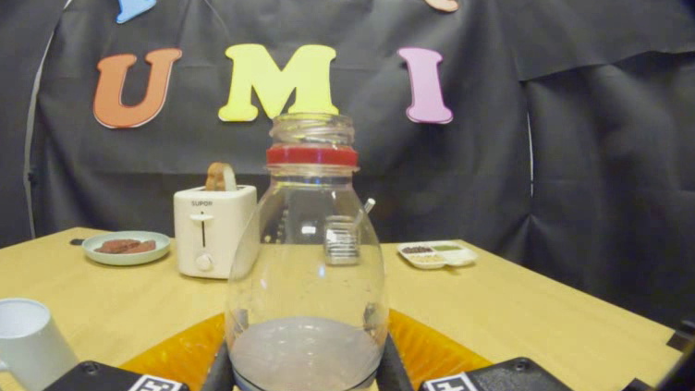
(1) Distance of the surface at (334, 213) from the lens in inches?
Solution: 3.6
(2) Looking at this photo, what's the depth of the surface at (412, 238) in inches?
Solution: 34.4
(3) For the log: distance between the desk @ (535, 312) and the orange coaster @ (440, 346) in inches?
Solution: 12.9
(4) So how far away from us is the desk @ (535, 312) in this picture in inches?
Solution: 12.5
